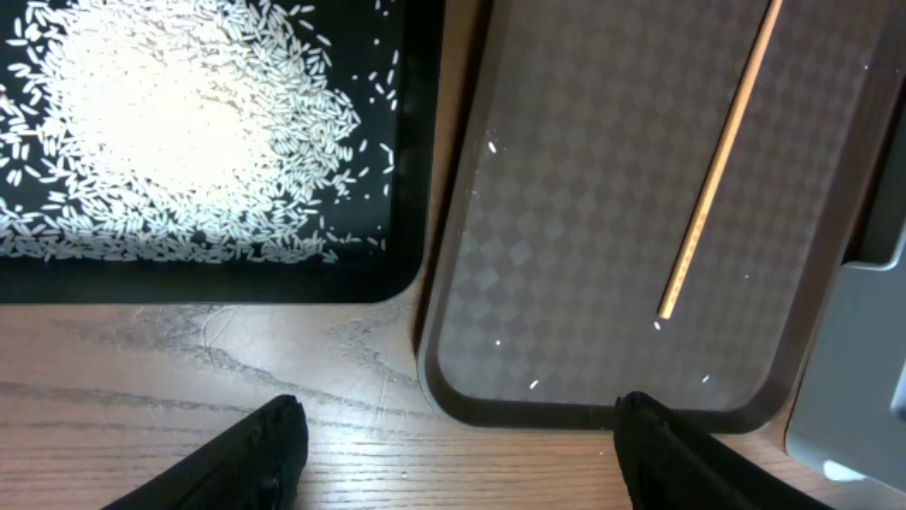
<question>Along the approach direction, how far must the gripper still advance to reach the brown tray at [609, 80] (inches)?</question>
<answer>8.1 inches</answer>
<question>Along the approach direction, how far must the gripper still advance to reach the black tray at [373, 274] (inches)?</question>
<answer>5.3 inches</answer>
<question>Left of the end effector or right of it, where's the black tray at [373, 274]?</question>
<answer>Left</answer>
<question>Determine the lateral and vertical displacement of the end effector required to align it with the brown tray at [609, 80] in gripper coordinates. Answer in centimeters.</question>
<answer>Right 8.6 centimeters / up 4.8 centimeters</answer>
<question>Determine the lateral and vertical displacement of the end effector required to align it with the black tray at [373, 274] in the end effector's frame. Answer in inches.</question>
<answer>Left 1.7 inches / down 1.5 inches</answer>
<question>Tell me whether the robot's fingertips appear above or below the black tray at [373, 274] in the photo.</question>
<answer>Below</answer>
